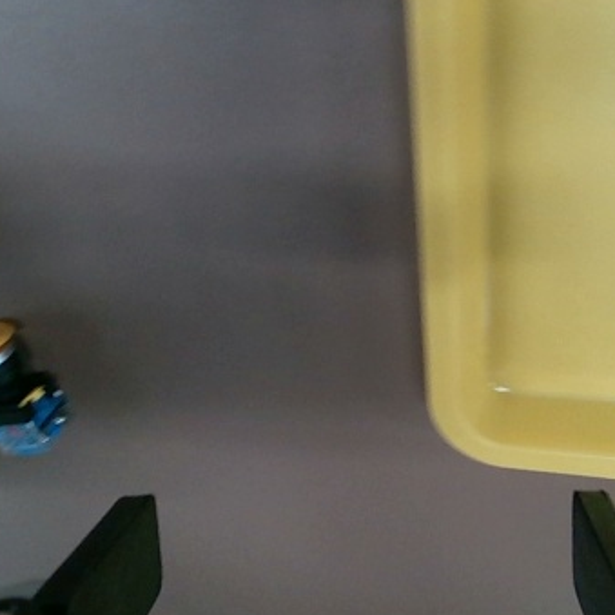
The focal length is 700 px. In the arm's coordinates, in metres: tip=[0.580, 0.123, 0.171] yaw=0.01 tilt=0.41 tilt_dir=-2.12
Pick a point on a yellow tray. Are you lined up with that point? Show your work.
Yellow tray: at (454, 176)
Where the gripper would land: (463, 231)
Gap right in the picture ≈ -0.004 m
Gap up in the picture ≈ 0.026 m
Picture right, in the arm's axes = (cos(yaw), sin(yaw)) = (cos(0.01), sin(0.01)) = (1.000, 0.010)
Picture up, in the arm's axes = (-sin(yaw), cos(yaw)) = (-0.010, 1.000)
Move = gap right * picture right + gap up * picture up = -0.004 * (1.000, 0.010) + 0.026 * (-0.010, 1.000) = (-0.004, 0.026) m
New position = tip + move = (0.580, 0.123) + (-0.004, 0.026) = (0.576, 0.149) m
Length of the move = sqrt((-0.004)^2 + 0.026^2) = 0.026 m
Lined up (within 0.02 m)? 0.026 >= 0.02, so no
